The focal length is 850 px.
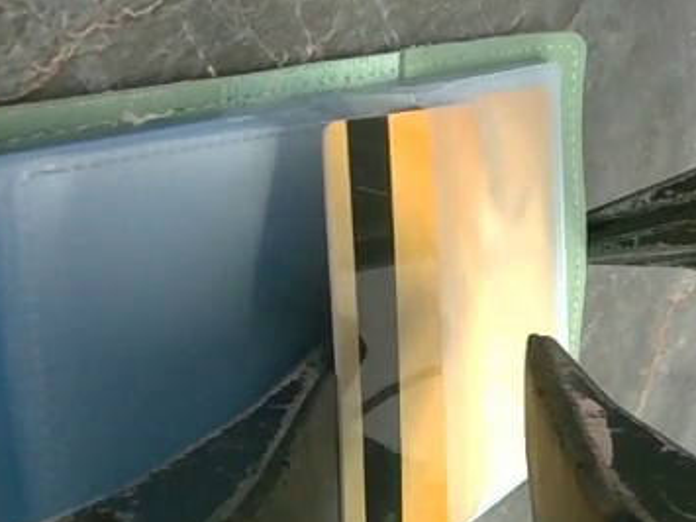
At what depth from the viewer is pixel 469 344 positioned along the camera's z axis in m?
0.167

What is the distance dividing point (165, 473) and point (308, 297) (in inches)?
2.15

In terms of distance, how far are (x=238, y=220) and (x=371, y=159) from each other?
23 mm

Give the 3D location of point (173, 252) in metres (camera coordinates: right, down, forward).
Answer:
(-0.024, -0.001, 0.123)

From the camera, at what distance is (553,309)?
0.193 m

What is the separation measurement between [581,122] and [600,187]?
0.077 feet

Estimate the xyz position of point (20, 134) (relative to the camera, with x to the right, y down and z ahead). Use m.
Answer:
(-0.040, -0.016, 0.110)

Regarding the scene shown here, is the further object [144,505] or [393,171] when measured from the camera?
[393,171]

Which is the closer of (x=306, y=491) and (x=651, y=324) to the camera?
(x=306, y=491)

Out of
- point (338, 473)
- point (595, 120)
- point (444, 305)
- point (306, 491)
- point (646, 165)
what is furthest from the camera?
point (646, 165)

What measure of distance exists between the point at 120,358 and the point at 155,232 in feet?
0.058

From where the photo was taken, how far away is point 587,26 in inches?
8.22

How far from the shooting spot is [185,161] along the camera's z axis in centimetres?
12.3

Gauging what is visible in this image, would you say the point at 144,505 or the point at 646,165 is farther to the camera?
the point at 646,165

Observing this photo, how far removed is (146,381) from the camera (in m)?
0.122

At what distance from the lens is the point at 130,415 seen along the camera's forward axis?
121mm

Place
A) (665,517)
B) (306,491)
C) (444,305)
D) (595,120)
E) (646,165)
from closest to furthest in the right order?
(665,517), (306,491), (444,305), (595,120), (646,165)

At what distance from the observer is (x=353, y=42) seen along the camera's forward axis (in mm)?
151

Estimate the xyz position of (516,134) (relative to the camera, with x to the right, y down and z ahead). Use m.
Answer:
(0.035, -0.026, 0.173)

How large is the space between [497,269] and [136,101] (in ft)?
0.270

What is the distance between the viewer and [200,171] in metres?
0.125

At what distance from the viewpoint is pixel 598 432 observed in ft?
0.315
